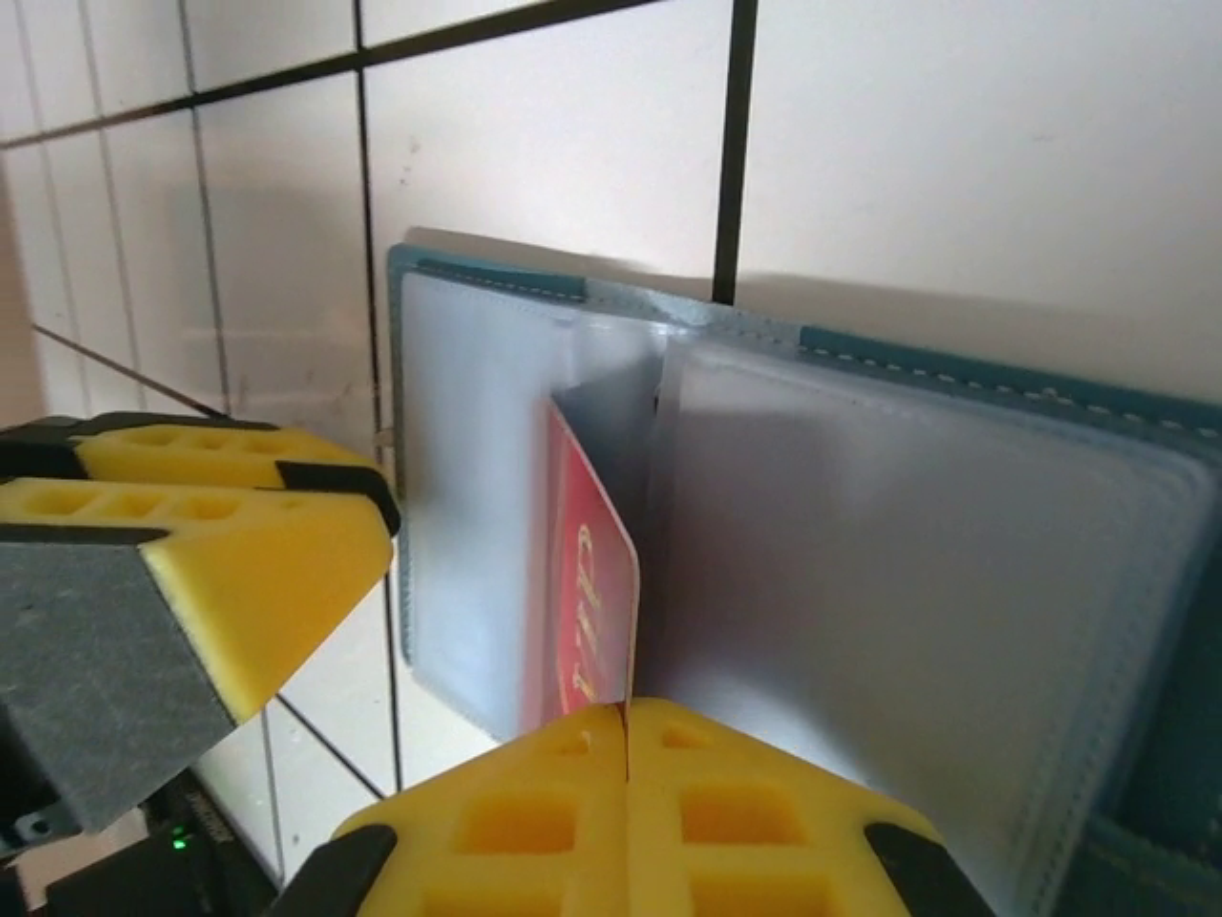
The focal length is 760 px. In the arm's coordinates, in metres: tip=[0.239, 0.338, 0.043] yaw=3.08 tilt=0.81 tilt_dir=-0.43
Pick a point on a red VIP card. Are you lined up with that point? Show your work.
Red VIP card: pixel (596, 572)
Spot straight below the gripper: (727, 685)
Error right in the picture ≈ -0.016 m
Error up in the picture ≈ 0.016 m
Picture right, in the arm's axes = (cos(yaw), sin(yaw)) = (cos(3.08), sin(3.08)) = (-0.998, 0.062)
Picture up, in the arm's axes = (-sin(yaw), cos(yaw)) = (-0.062, -0.998)
Move = error right · picture right + error up · picture up = -0.016 · (-0.998, 0.062) + 0.016 · (-0.062, -0.998) = (0.015, -0.017) m
Goal = tip + move = (0.239, 0.338) + (0.015, -0.017) = (0.254, 0.321) m
Length of the move = √(0.015² + (-0.017)²) = 0.023 m
Lined up (within 0.02 m)? 0.023 ≥ 0.02, so no
